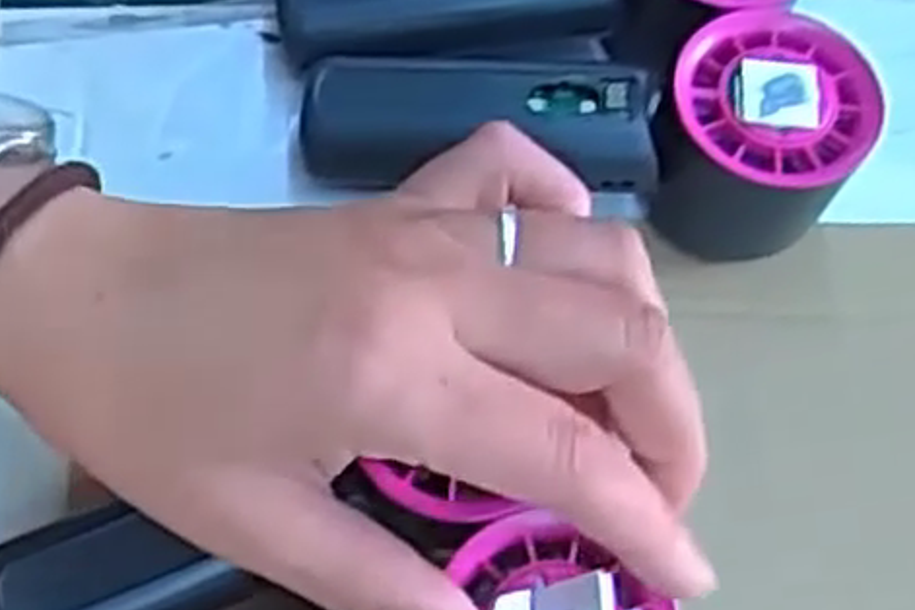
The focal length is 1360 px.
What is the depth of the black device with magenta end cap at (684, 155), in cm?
39.6
